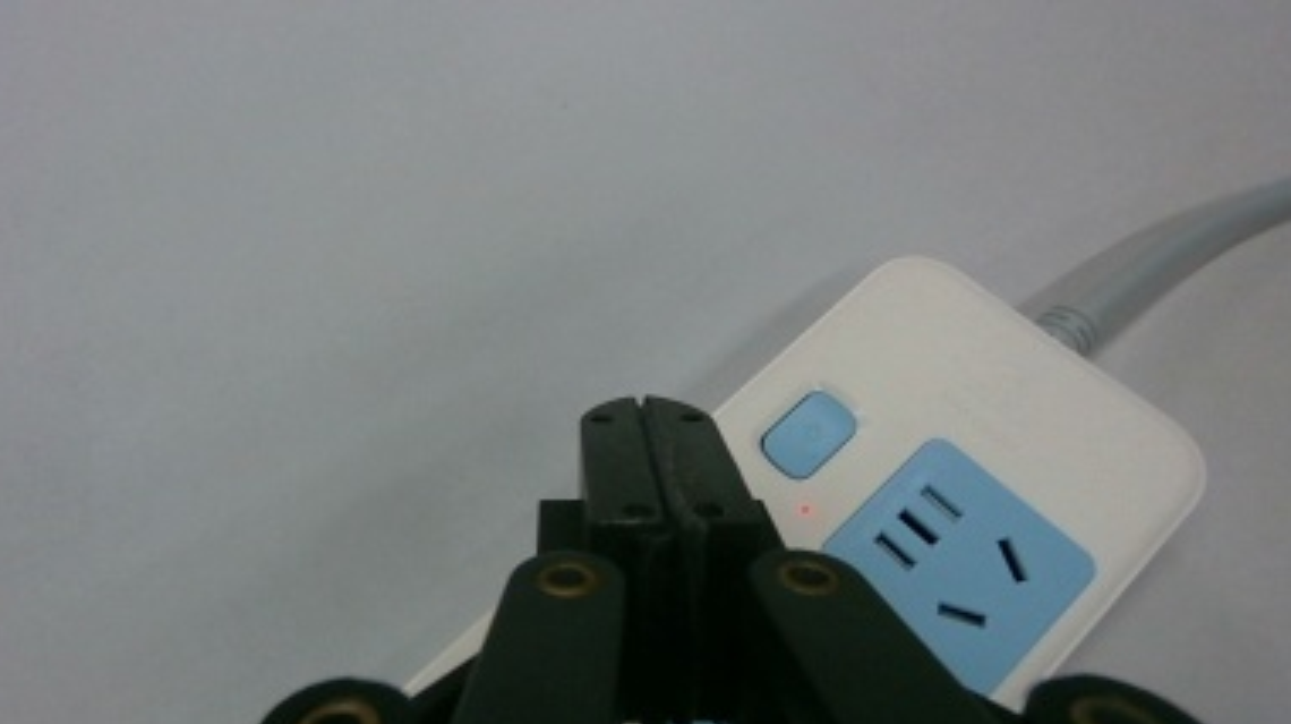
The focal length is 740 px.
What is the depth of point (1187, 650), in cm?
14.3
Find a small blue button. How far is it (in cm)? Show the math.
Position in the image: (813, 433)
Opposite edges: (776, 467), (838, 404)
Span in the image = √((838 − 776)² + (467 − 404)²) = 88 px
Physical span ≈ 1.8 cm
Distance = focal length × physical span ÷ span in the image = 740 × 1.8 ÷ 88 = 15.1 cm
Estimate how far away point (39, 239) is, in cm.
21.6
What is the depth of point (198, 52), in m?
0.246
